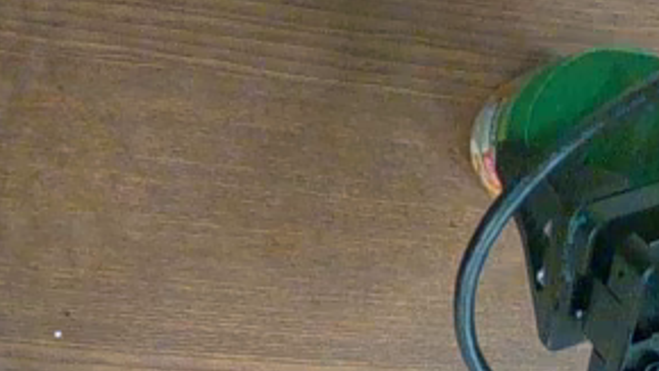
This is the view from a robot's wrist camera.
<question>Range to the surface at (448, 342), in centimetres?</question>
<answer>37.0 centimetres</answer>
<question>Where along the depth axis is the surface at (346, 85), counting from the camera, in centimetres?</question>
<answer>36.7 centimetres</answer>
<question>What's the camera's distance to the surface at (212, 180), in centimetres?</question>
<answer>36.2 centimetres</answer>
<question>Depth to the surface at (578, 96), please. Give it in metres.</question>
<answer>0.280 metres</answer>
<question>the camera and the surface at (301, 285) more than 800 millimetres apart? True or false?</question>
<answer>false</answer>
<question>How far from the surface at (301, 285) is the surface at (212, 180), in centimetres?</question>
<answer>6.8 centimetres</answer>
